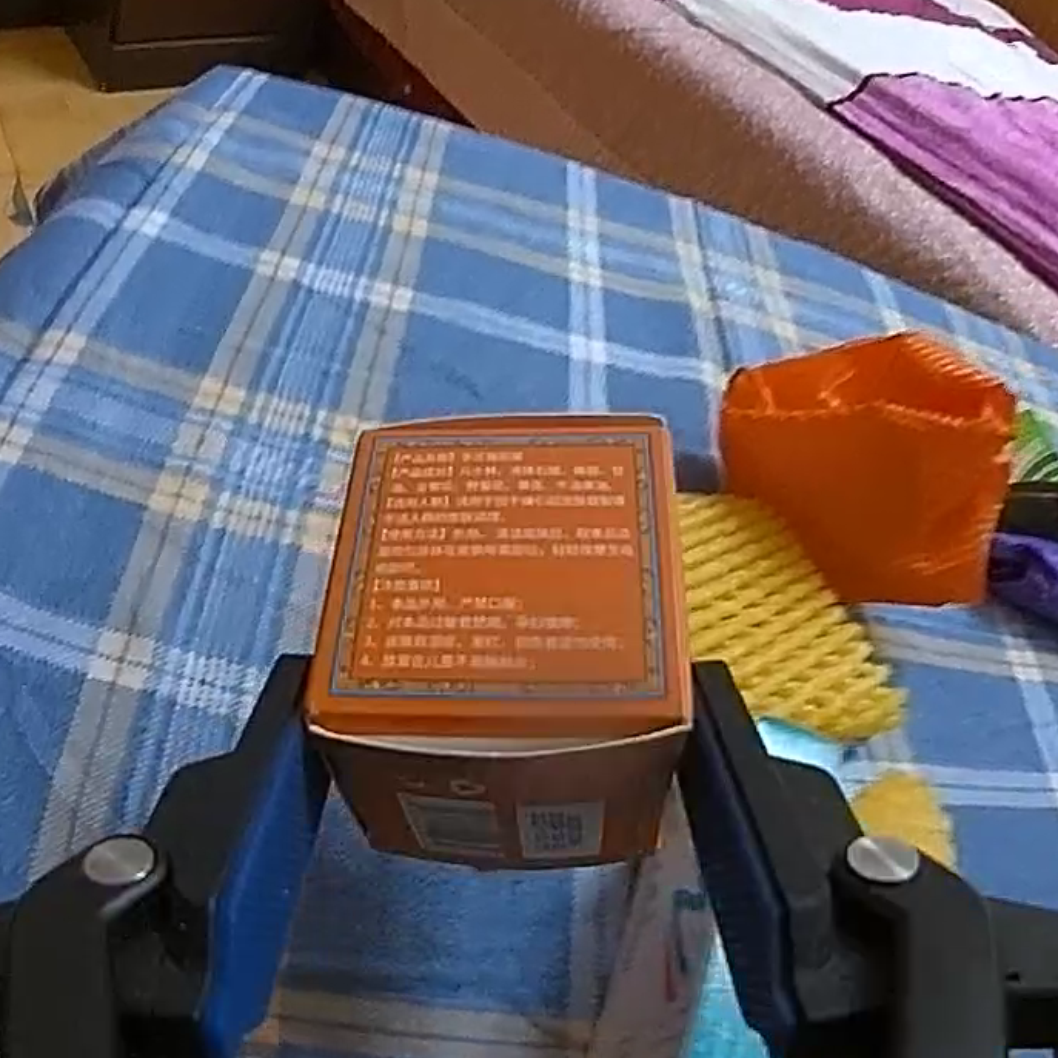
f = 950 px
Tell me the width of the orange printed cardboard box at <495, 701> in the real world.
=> The estimated width of the orange printed cardboard box at <495, 701> is 4.3cm.
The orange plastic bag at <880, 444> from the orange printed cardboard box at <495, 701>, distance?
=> The orange plastic bag at <880, 444> and the orange printed cardboard box at <495, 701> are 15.7cm apart.
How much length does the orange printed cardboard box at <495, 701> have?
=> The overall length of the orange printed cardboard box at <495, 701> works out to 6.1cm.
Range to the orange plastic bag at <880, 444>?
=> Measured from the camera, the orange plastic bag at <880, 444> is 22.4cm away.
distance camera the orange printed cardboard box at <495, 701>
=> The range from the camera to the orange printed cardboard box at <495, 701> is 10.1cm.
